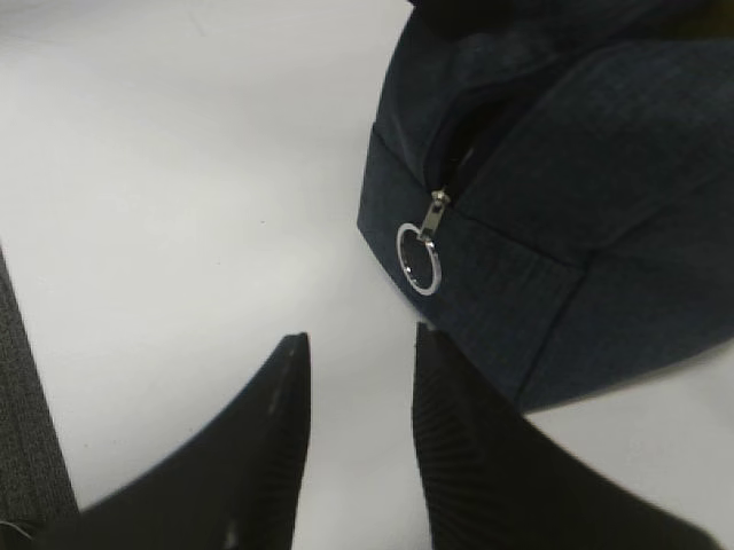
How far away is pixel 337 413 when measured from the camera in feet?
0.80

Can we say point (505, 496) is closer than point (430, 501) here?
Yes

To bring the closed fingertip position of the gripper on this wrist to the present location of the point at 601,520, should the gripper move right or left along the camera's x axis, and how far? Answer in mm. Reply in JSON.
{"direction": "right", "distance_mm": 25}

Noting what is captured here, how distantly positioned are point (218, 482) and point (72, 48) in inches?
16.06

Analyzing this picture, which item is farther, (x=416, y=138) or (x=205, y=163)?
(x=205, y=163)

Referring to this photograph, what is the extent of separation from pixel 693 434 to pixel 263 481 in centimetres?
24.7

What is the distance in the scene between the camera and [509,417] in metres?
0.08

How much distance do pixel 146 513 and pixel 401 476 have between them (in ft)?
0.60

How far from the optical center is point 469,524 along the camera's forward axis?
0.240ft

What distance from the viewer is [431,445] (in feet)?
0.33

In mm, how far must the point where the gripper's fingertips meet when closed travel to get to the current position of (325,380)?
136

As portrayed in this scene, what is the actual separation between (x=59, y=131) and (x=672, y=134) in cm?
32.9

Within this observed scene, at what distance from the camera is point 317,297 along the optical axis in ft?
0.92

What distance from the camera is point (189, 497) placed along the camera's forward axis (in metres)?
0.07

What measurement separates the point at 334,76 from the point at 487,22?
234 millimetres

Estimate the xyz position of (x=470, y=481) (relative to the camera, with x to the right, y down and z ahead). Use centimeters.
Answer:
(1.3, 2.9, 7.2)

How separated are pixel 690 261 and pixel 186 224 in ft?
0.77

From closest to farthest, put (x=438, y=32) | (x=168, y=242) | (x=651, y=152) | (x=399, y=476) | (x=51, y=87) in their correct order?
(x=651, y=152) → (x=438, y=32) → (x=399, y=476) → (x=168, y=242) → (x=51, y=87)

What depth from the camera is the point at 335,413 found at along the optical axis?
0.797 ft

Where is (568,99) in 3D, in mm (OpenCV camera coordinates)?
(53, -41, 150)

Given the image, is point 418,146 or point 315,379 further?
point 315,379

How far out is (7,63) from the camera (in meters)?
0.37

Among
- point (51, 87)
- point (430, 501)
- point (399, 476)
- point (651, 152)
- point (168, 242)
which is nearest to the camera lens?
point (430, 501)

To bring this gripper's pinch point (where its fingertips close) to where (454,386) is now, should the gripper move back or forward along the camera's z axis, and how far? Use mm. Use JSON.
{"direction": "back", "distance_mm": 29}

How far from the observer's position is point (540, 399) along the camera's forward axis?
0.24 m

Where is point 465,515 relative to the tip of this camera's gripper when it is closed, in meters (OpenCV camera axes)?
(0.014, 0.010, -0.045)

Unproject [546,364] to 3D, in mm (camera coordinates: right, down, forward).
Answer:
(71, 44, 226)
